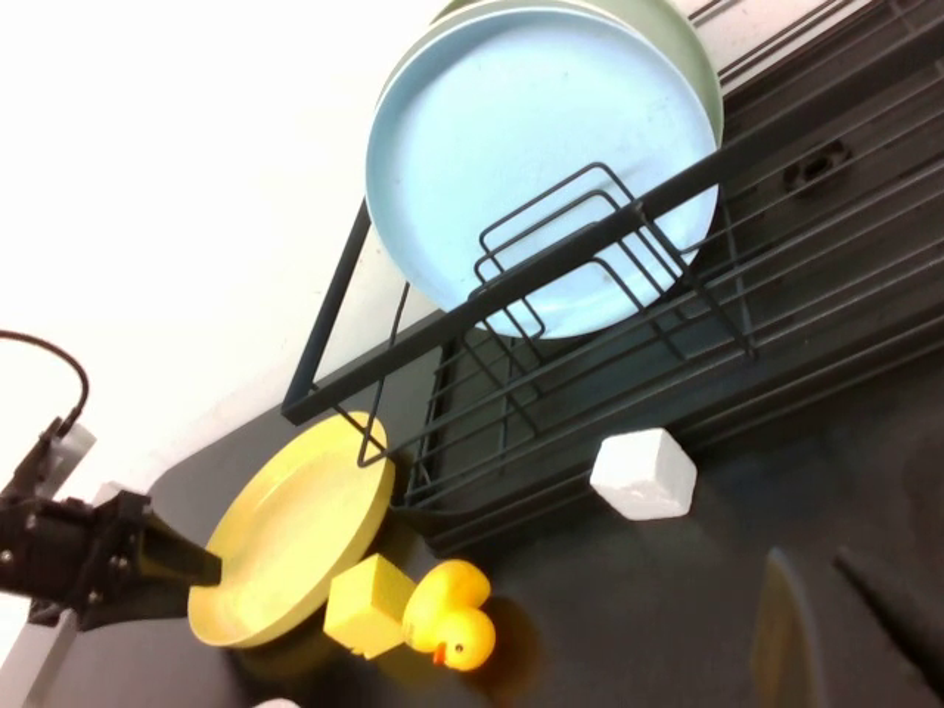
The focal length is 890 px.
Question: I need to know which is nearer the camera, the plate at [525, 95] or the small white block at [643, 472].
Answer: small white block

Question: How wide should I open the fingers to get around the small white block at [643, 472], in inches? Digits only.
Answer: 1.9

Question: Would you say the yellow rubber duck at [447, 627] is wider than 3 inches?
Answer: nope

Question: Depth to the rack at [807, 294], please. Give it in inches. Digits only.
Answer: 16.8

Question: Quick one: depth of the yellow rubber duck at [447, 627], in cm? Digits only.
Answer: 41.9

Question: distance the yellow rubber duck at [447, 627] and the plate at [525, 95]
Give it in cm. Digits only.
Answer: 27.0

